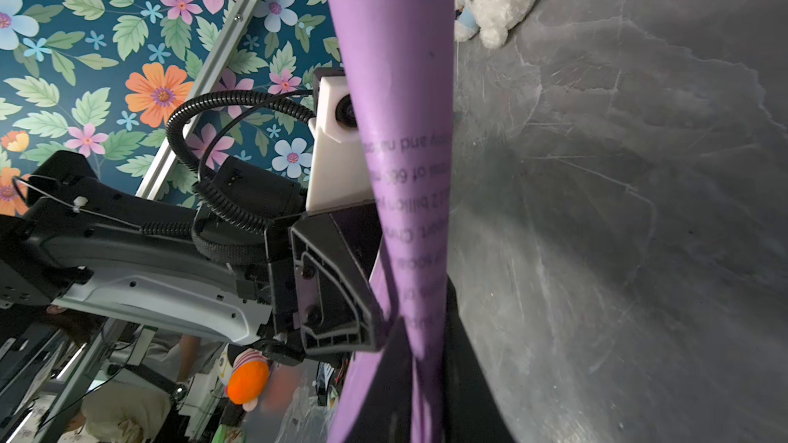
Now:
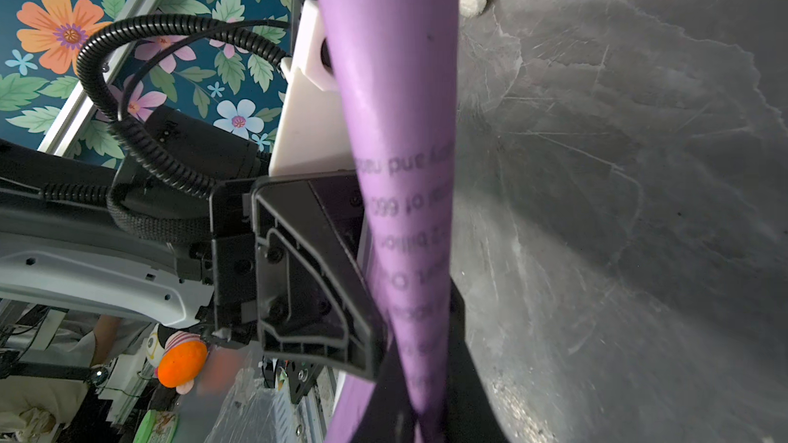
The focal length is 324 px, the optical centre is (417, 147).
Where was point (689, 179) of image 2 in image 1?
[700, 197]
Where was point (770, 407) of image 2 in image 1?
[783, 425]
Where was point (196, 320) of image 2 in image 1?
[257, 337]
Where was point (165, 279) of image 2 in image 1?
[231, 300]
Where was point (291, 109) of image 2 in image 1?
[318, 158]
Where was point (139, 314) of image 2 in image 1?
[213, 331]
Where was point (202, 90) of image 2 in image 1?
[262, 132]
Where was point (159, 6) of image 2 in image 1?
[228, 65]
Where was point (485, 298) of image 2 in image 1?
[512, 318]
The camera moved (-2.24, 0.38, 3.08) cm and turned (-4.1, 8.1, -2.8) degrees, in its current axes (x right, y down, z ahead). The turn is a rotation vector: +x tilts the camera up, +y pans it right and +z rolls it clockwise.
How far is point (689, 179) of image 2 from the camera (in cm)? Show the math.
Same point in image 1: (700, 197)
Lens distortion: small
Corrected for the turn = (700, 197) rotated by (4.1, -8.1, 2.8) degrees = (624, 181)
Parallax in x = 624 - 689 = -65 px
Pixels from centre = 624 - 417 = 207 px
Depth = (focal length * move right - pixels from centre * move ahead) / parallax = (324 * (-2.24) - 207 * 3.08) / (-65) = (-725.76 - 637.56) / (-65) = -1363.32 / (-65) = 21.0 cm
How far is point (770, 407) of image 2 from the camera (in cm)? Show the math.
Same point in image 1: (783, 425)
Lens distortion: small, but non-square pixels can throw off triangulation
Depth by eye ~ 14.8 cm
